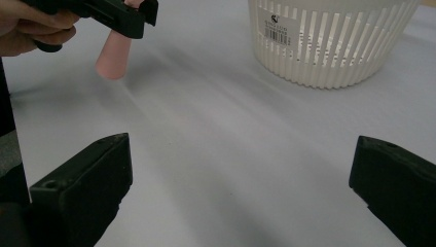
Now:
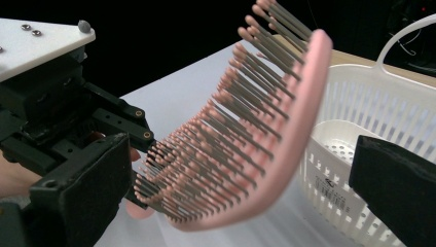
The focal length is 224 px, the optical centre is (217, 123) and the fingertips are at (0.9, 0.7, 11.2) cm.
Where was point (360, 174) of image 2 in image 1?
out of view
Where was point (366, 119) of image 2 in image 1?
out of view
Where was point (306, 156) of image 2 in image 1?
[257, 4]
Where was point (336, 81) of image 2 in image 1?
out of view
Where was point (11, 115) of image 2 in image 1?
out of view
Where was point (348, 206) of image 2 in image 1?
[289, 36]
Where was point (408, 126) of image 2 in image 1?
out of view
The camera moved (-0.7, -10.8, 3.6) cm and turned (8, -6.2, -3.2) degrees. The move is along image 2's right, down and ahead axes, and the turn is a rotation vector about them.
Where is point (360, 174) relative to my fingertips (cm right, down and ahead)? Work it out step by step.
Match in image 1: out of view, so can't triangulate
Estimated depth: about 8.4 cm
Right of the camera = (x - centre x) * depth / focal length = (360 - 217) * 8.4 / 224 = 5.4 cm
Down from the camera = (y - centre y) * depth / focal length = (174 - 123) * 8.4 / 224 = 1.9 cm
From the fingertips = (right, down, depth) - fingertips = (5.4, 1.9, 8.4) - (0.9, 0.7, 11.2) = (4.5, 1.2, -2.8) cm
Would closing now pinch that exact spot? maybe
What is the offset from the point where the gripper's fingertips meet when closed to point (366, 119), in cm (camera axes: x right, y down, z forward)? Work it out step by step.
Match in image 1: out of view, so can't triangulate
Estimated depth: about 23.8 cm
Right of the camera: about 16.0 cm
Down from the camera: about -0.4 cm
From the fingertips = (right, down, depth) - fingertips = (16.0, -0.4, 23.8) - (0.9, 0.7, 11.2) = (15.1, -1.1, 12.6) cm
Would closing now pinch that exact spot? no
